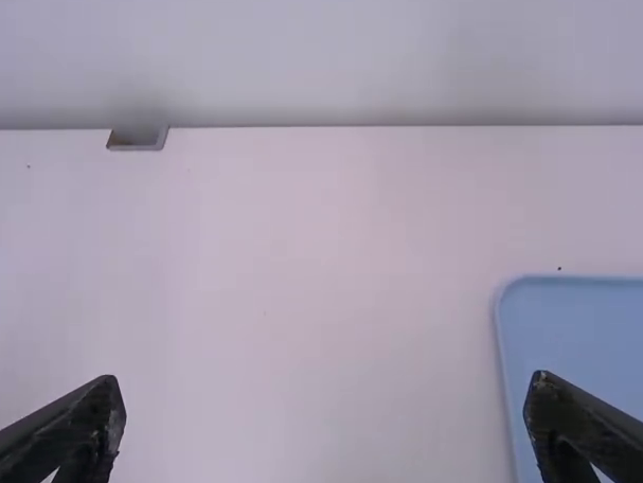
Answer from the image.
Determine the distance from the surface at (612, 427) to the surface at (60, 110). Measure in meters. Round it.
0.56 m
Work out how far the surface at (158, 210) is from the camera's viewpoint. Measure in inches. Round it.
16 in
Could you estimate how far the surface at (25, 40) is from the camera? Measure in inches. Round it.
16 in
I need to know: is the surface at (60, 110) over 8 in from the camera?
yes
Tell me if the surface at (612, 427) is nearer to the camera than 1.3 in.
no
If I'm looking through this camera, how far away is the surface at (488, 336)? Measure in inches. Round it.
13 in
